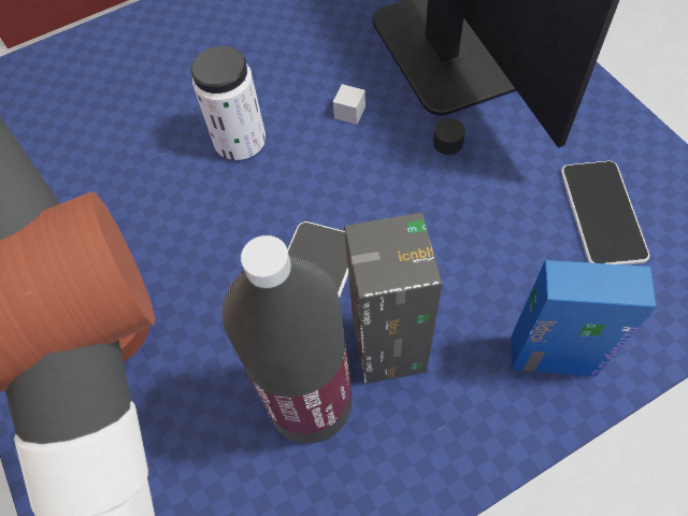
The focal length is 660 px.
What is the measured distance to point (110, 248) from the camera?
1.008 feet

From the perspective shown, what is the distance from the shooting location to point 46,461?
0.322m

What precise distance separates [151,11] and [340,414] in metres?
0.705

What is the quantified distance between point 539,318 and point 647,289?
91 mm

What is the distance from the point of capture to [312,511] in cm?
63.6

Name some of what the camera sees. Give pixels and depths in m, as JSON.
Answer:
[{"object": "block", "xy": [349, 104], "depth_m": 0.845}, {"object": "phone", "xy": [604, 214], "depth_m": 0.774}, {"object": "box", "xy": [581, 316], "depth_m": 0.566}]

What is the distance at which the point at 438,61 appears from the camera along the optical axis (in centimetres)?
90.5

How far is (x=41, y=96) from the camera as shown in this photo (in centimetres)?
92.4

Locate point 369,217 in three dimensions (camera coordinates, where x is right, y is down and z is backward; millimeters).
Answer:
(31, -49, -798)

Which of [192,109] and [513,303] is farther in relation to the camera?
[192,109]

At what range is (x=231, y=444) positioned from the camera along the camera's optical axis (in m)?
0.671

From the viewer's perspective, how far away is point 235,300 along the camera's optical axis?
459 mm

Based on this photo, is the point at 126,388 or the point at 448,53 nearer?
the point at 126,388

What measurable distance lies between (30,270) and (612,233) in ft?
2.128

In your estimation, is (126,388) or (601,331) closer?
(126,388)

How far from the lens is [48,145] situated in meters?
0.879

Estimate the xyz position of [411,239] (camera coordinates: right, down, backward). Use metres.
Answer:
(0.055, -0.015, -0.538)

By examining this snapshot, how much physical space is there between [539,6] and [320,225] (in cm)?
33.6
